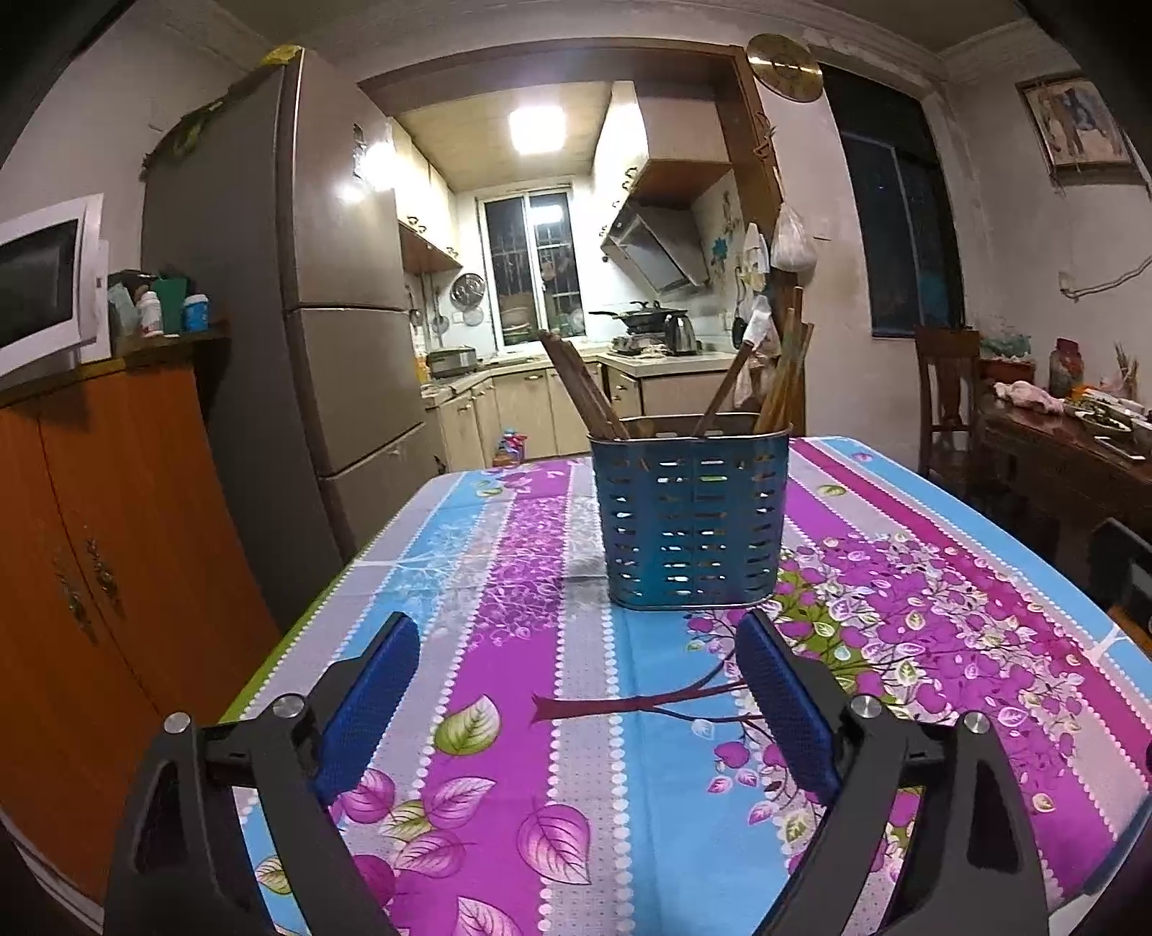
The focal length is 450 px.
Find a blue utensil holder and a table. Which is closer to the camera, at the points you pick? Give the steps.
Blue utensil holder: pixel (690, 521), depth ≈ 31.6 cm
Table: pixel (503, 720), depth ≈ 25.8 cm
Compare the depths: 25.8 < 31.6
Closer: table
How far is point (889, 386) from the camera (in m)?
1.470
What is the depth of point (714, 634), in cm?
30.9
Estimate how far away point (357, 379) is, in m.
0.915
